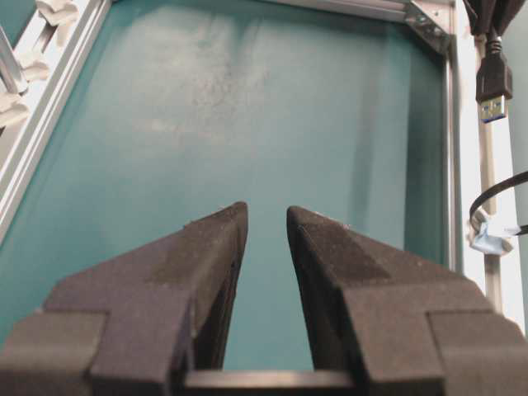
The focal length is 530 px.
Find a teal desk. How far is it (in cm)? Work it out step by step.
Location: (247, 124)
Edges: (41, 161), (441, 207)
Size in pixels = √((441 − 41)² + (207 − 161)²) = 403 px
True size ≈ 24.4 cm
Depth = focal length × true size ÷ size in pixels = 530 × 24.4 ÷ 403 = 32.1 cm
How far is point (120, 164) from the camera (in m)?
0.319
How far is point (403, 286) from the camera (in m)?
0.078
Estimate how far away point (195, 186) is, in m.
0.315
